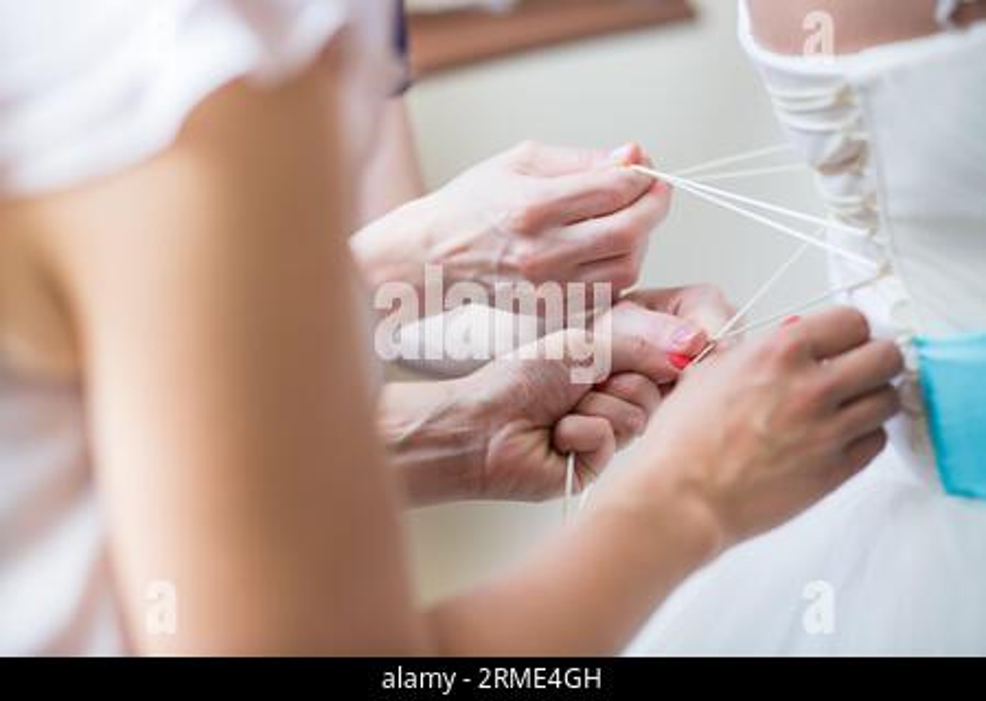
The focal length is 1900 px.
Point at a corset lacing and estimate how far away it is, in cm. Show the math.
Location: (855, 211)
Opposite edges: (811, 88), (930, 447)
Apparent size = sqrt((930 - 811)^2 + (447 - 88)^2) = 378 px
True size ≈ 20.0 cm
Depth = focal length * true size / apparent size = 1900 * 20.0 / 378 = 100.5 cm
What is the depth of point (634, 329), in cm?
107.8
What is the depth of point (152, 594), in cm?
76.7
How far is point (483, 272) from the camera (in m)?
1.153
